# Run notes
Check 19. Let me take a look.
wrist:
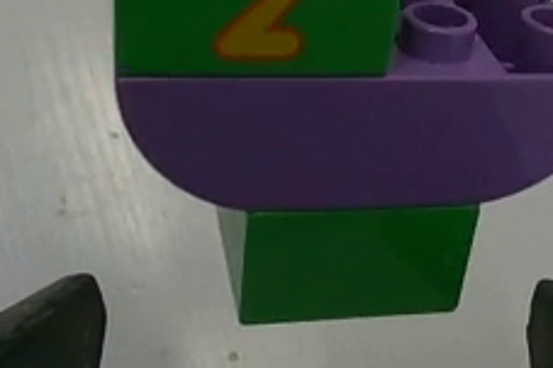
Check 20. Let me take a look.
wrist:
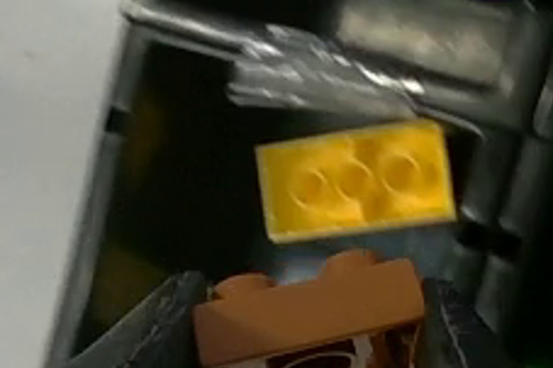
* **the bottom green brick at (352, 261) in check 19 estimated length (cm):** 3.1
